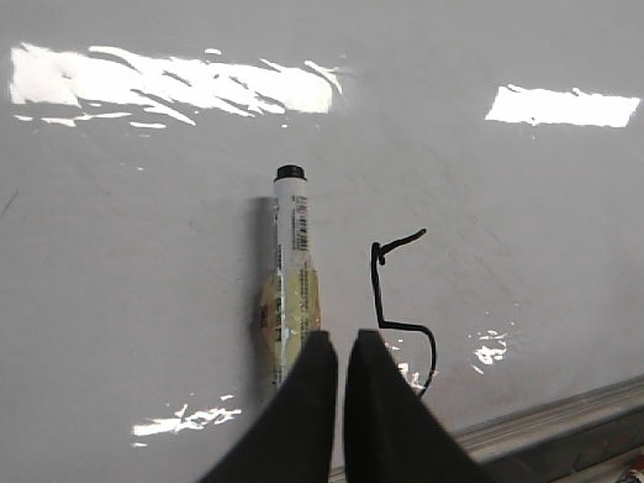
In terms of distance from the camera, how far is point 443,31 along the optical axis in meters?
0.37

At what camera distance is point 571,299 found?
379 millimetres

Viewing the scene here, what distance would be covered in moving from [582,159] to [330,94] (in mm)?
198

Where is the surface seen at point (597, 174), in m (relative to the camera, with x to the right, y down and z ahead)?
(0.191, -0.046, 0.415)

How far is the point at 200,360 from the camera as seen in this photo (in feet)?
0.86

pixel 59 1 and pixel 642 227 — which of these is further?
pixel 642 227

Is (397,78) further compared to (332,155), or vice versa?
(397,78)

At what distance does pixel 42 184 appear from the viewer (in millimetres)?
246

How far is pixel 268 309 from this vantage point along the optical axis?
26.4cm

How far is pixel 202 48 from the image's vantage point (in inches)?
11.37

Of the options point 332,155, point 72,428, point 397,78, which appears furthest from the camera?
point 397,78

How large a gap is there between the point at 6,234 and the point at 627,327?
0.36m

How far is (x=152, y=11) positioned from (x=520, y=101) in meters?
0.24

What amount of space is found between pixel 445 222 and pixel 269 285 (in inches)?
4.85

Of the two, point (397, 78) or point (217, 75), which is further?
point (397, 78)

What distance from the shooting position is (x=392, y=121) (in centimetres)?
33.7

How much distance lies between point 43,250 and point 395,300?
165mm

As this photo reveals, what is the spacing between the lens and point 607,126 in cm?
43.0

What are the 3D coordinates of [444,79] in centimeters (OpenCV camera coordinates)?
(7.5, -9.8, 36.2)

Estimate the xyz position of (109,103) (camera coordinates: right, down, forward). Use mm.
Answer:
(-92, -60, 264)

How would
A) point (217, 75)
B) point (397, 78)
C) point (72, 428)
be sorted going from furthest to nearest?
1. point (397, 78)
2. point (217, 75)
3. point (72, 428)

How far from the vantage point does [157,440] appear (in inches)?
9.85

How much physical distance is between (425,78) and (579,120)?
13.5cm
